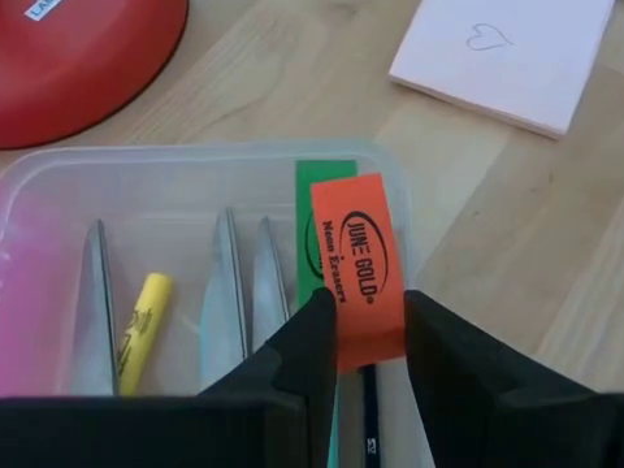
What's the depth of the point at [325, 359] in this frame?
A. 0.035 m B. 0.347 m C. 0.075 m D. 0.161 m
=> C
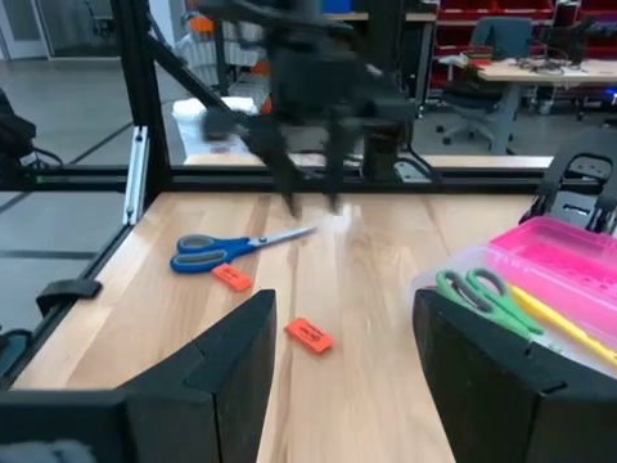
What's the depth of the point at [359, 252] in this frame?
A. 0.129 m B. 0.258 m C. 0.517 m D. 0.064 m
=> C
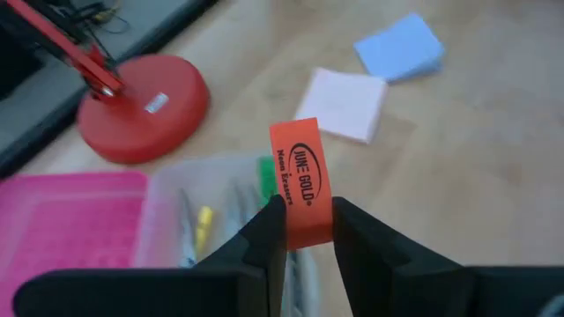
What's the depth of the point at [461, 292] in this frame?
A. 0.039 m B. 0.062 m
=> A
